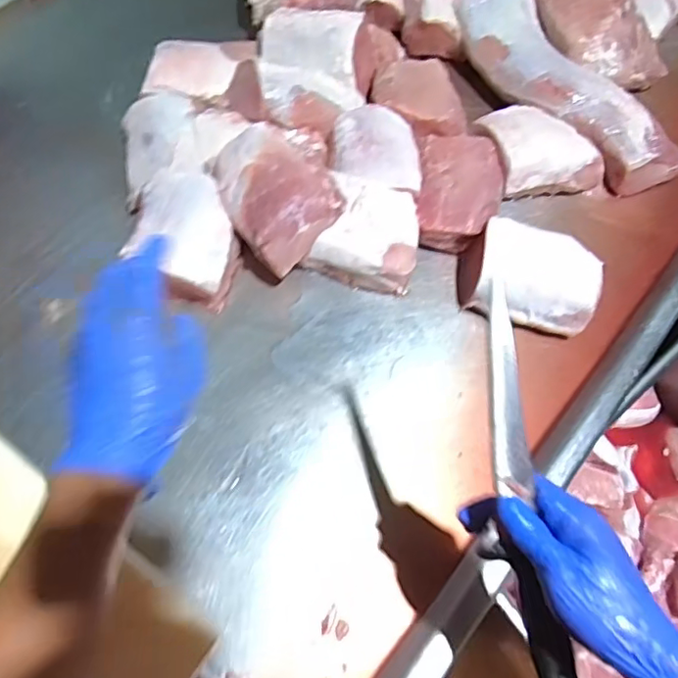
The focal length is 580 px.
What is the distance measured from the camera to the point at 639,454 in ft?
3.915

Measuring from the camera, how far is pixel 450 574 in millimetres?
571

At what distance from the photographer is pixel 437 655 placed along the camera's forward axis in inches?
20.70

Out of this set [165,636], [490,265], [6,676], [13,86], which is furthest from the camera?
[13,86]

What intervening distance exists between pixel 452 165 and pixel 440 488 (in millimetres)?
408

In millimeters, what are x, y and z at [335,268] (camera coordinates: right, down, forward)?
(-4, -89, 729)

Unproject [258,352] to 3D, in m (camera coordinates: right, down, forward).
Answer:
(-0.096, 0.016, 0.685)

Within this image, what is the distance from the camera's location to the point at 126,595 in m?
0.385

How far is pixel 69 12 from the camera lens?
1.007m

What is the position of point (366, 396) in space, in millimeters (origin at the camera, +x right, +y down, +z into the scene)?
(33, 67, 673)

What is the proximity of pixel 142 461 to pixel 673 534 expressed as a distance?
1.084 metres

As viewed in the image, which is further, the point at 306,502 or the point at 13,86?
the point at 13,86

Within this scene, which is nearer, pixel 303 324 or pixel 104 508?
pixel 104 508

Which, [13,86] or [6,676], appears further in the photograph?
[13,86]

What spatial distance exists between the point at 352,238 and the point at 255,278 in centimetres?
13.6

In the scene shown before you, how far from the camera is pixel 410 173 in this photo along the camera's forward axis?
28.92 inches

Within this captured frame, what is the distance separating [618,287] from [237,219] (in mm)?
491

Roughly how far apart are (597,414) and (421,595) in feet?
0.873

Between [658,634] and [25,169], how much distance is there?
34.76 inches

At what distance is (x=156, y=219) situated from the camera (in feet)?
2.277

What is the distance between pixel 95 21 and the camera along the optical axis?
1.016 meters

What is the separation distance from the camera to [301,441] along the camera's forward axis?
63.3 centimetres

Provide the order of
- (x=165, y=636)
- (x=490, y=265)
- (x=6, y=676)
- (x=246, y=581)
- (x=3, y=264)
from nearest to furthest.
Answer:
(x=6, y=676), (x=165, y=636), (x=246, y=581), (x=490, y=265), (x=3, y=264)
